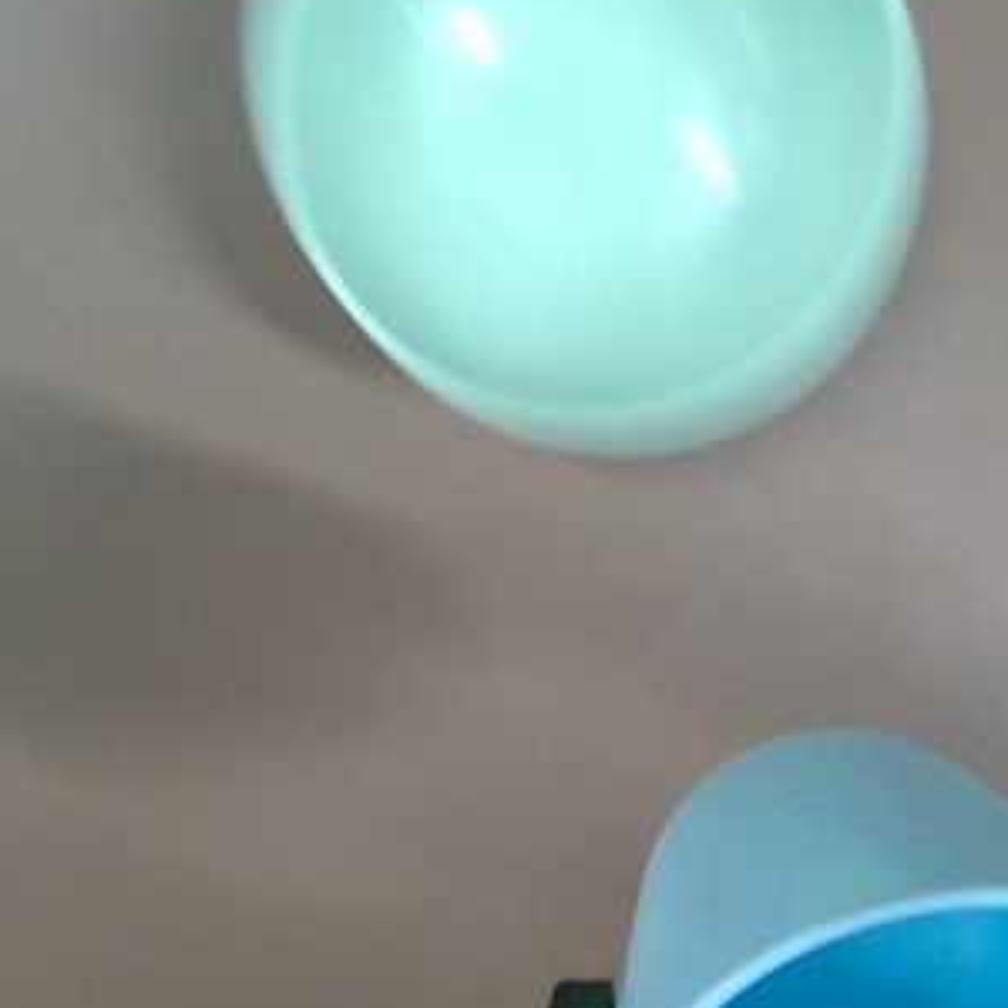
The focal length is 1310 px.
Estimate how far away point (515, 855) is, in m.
0.351
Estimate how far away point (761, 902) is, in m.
0.136
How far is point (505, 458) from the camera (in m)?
0.328
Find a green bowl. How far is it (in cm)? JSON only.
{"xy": [586, 115], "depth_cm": 30.5}
